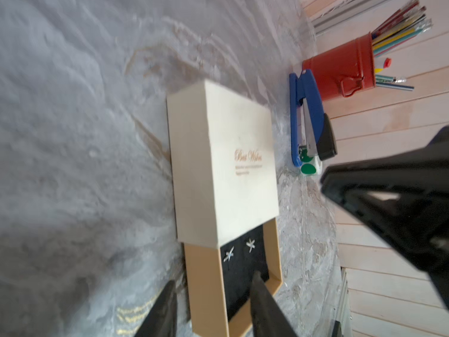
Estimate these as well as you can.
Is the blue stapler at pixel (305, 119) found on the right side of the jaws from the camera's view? Yes.
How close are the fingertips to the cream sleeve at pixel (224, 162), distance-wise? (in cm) 6.3
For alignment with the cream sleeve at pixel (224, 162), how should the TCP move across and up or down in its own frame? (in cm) right: 0.6, then up: 3.6
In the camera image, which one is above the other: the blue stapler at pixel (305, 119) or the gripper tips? The blue stapler at pixel (305, 119).
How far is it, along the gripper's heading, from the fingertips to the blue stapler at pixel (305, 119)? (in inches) 10.7
